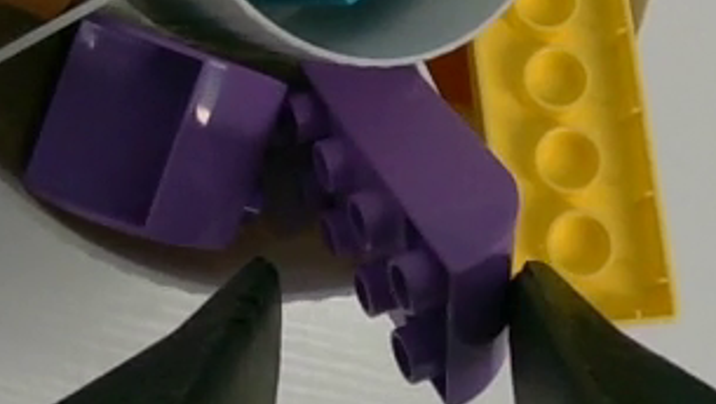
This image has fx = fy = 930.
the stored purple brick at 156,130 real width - 0.034 metres
